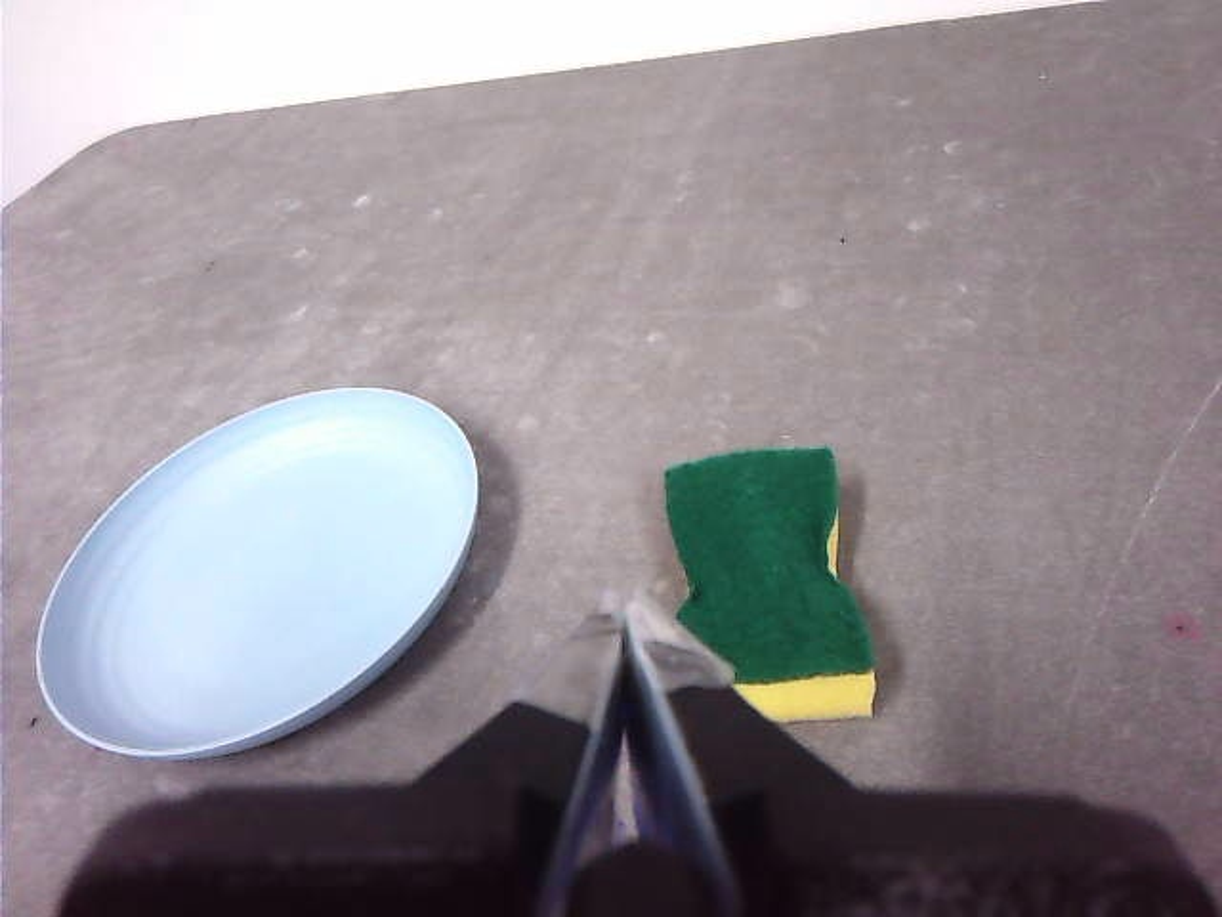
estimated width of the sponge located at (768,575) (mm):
58
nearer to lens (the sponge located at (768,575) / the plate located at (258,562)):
sponge
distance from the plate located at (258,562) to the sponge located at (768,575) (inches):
10
